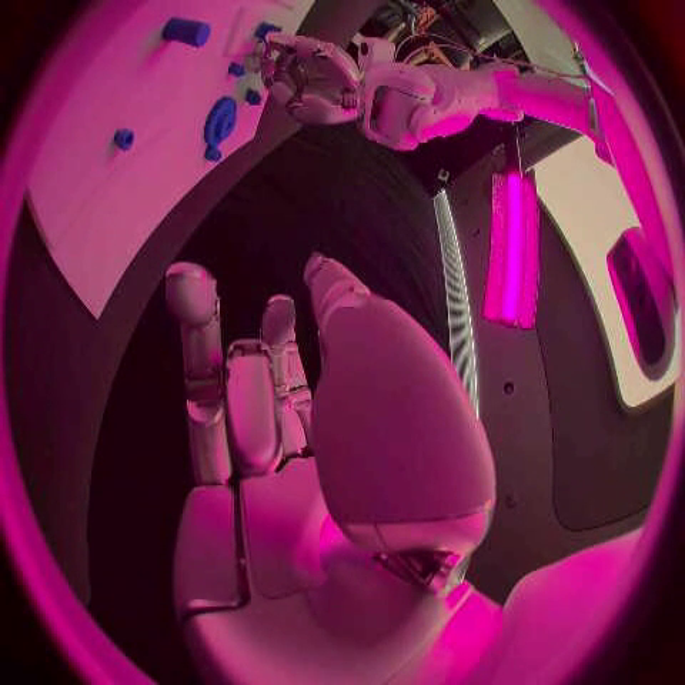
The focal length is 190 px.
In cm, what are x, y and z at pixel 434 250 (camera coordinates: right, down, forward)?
(100.2, -76.2, 175.8)

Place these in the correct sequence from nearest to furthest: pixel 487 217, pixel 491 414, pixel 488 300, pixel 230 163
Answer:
pixel 230 163, pixel 488 300, pixel 491 414, pixel 487 217

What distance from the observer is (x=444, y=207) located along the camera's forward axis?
2049 mm

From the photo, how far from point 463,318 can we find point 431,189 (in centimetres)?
184.3

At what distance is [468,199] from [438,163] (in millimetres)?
694

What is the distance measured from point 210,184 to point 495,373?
1646mm

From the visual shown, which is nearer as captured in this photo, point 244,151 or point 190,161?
point 190,161

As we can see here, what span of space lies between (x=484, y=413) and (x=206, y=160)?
1.639 meters

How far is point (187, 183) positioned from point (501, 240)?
0.672 m

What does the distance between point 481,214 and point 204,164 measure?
230.1cm

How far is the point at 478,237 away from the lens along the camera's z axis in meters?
1.502

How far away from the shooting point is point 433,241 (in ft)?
5.910

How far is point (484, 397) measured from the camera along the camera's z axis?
112.6 cm

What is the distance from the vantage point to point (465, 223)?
1.684m

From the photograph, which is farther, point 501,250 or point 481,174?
point 481,174

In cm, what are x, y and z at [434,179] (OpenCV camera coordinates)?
(138.2, -185.9, 216.6)

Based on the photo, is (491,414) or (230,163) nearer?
(230,163)

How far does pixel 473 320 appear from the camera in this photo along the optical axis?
1.371 m

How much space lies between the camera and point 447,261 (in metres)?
1.756

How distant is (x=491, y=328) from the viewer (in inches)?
47.44

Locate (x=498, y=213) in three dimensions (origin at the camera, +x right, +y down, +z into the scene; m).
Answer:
(0.441, -0.283, 0.373)

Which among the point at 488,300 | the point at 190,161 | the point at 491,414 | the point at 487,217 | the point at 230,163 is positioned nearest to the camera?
the point at 190,161

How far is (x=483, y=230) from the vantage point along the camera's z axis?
146.7cm
